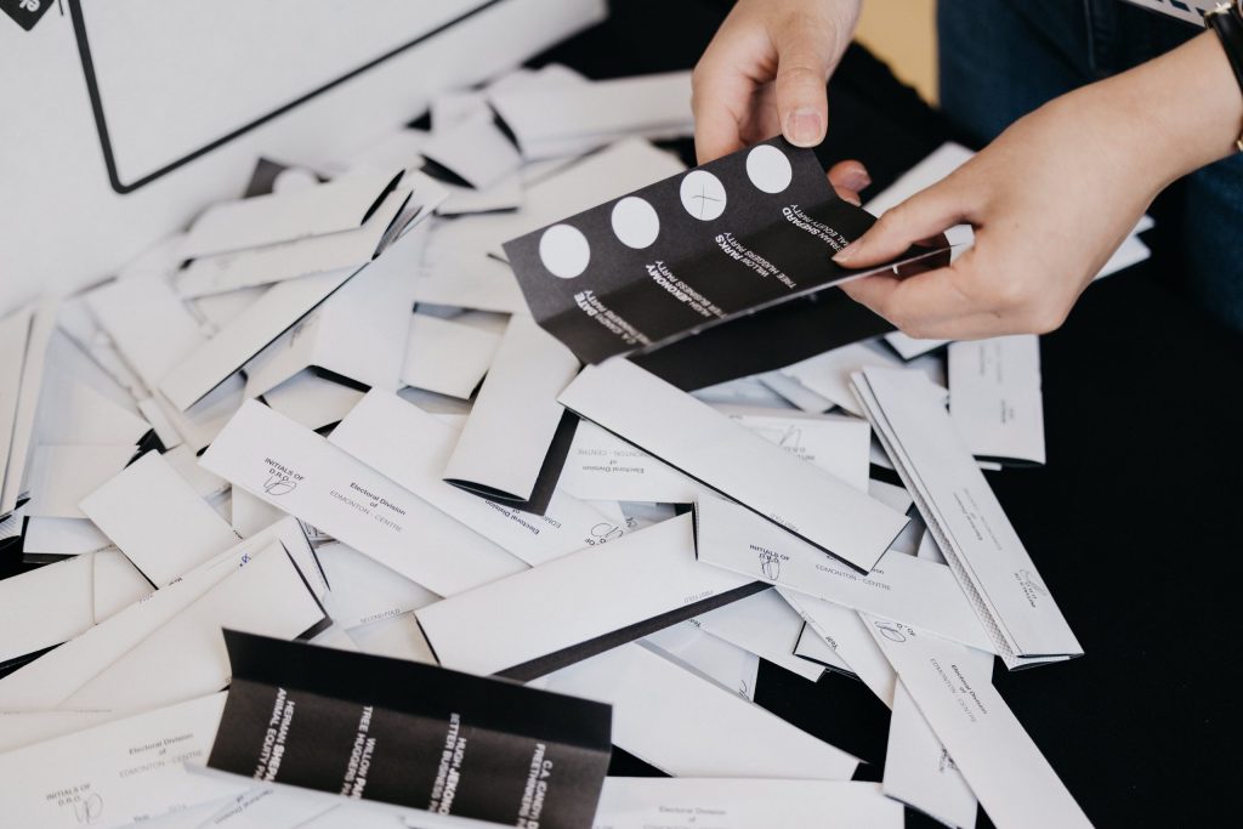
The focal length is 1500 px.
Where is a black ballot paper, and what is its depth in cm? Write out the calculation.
Pixel: (691, 253)
Endpoints: (527, 297), (941, 249)
Apparent size = √((941 − 527)² + (297 − 249)²) = 417 px
Actual size ≈ 16.9 cm
Distance from the camera = focal length × actual size / apparent size = 1500 × 16.9 / 417 = 60.8 cm
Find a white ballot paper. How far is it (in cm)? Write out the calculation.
Pixel: (734, 461)
Endpoints: (578, 376), (886, 543)
Apparent size = √((886 − 578)² + (543 − 376)²) = 350 px
Actual size ≈ 15.5 cm
Distance from the camera = focal length × actual size / apparent size = 1500 × 15.5 / 350 = 66.4 cm
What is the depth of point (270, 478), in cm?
65.8
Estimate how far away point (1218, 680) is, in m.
0.630
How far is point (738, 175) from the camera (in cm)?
62.3
